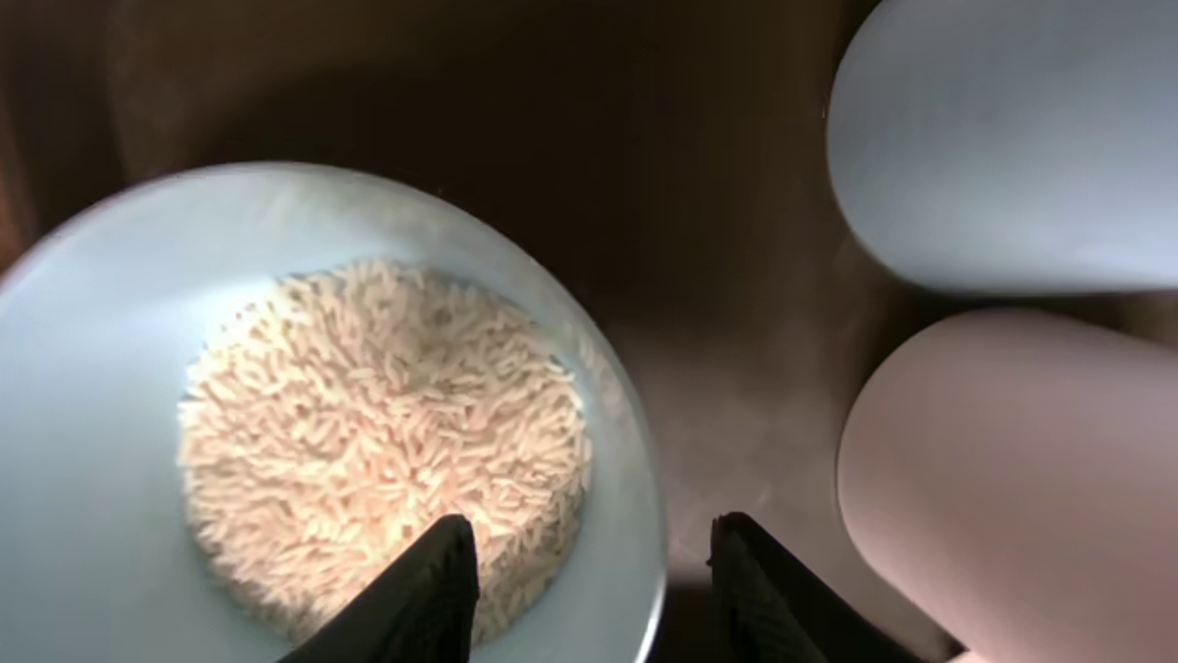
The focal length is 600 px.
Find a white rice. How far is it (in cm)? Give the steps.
Location: (378, 433)
Edge pixels: (179, 448), (591, 452)
Apparent size = sqrt((591 - 179)**2 + (452 - 448)**2) = 412 px
Physical size ~ 9.4 cm
Depth = focal length * physical size / apparent size = 600 * 9.4 / 412 = 13.7 cm
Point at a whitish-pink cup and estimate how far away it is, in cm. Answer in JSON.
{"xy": [1013, 481], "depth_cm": 9.7}
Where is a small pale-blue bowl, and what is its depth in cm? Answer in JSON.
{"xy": [74, 371], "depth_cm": 10.9}
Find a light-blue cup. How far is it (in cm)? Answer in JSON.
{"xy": [1004, 129], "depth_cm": 8.5}
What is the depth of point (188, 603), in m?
0.131
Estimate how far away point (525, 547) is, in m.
0.137
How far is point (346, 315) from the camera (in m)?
0.132
